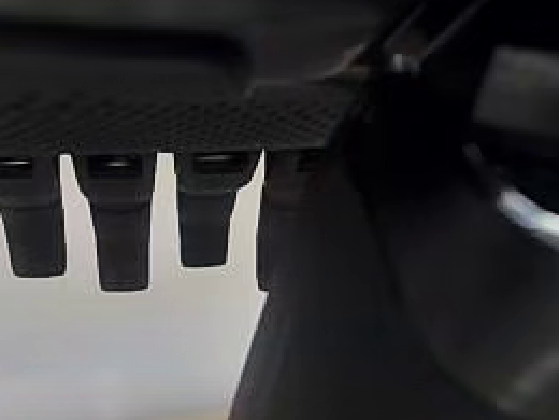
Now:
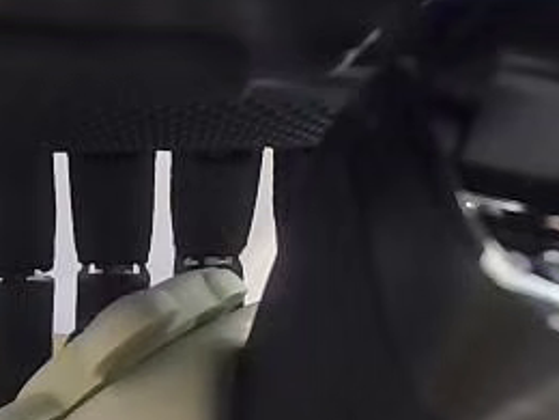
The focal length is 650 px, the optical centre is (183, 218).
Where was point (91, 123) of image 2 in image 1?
on the gripper
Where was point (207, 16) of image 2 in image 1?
on the gripper
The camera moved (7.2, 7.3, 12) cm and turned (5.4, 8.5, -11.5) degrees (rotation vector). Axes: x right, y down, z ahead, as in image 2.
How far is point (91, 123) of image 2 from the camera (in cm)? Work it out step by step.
In image 1: it moves with the camera, so can't triangulate
Depth by eye ~ 7.9 cm
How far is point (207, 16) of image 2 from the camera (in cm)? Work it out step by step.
In image 1: it moves with the camera, so can't triangulate
Depth by eye ~ 5.6 cm
